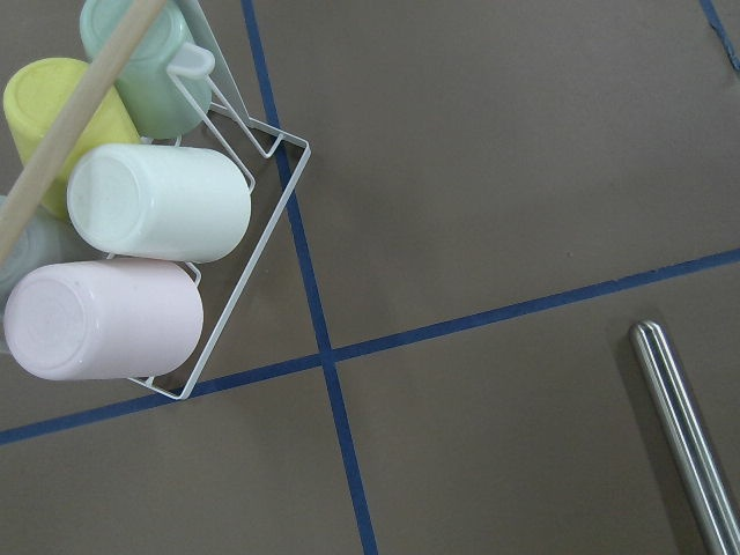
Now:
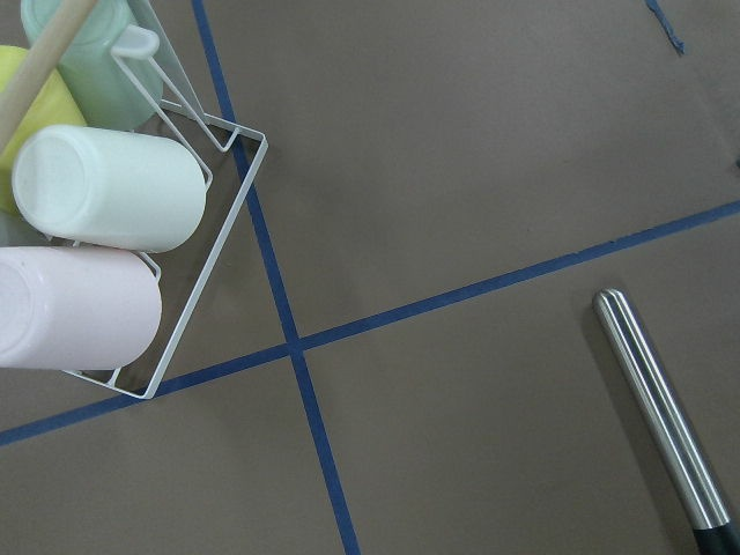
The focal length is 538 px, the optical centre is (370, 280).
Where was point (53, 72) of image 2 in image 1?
[111, 88]
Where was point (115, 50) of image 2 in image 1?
[171, 68]
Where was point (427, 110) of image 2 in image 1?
[473, 124]
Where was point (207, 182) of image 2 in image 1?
[250, 188]
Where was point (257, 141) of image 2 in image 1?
[300, 148]
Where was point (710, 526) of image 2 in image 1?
out of view
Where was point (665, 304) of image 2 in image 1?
[703, 339]
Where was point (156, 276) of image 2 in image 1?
[196, 281]
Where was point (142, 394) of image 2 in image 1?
[179, 395]
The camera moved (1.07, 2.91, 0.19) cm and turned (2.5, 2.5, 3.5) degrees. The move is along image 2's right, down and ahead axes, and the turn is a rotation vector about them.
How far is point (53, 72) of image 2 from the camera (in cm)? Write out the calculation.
Match in image 1: (111, 88)
Lens distortion: small
Without the rotation = (111, 88) rotated by (-2.5, -2.5, -3.5) degrees = (75, 127)
Parallax in y = 127 - 72 = 55 px
Pixels from centre = 127 - 280 = -153 px
Depth = (focal length × move down - pixels from centre × move ahead) / parallax = (538 × 2.91 - (-153) × 0.19) / 55 = (1565.58 - (-29.07)) / 55 = 1594.65 / 55 = 29.0 cm
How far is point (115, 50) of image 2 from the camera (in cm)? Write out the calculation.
Match in image 1: (171, 68)
Lens distortion: small
Without the rotation = (171, 68) rotated by (-2.5, -2.5, -3.5) degrees = (135, 104)
Parallax in y = 104 - 50 = 54 px
Pixels from centre = 104 - 280 = -176 px
Depth = (focal length × move down - pixels from centre × move ahead) / parallax = (538 × 2.91 - (-176) × 0.19) / 54 = (1565.58 - (-33.44)) / 54 = 1599.02 / 54 = 29.6 cm
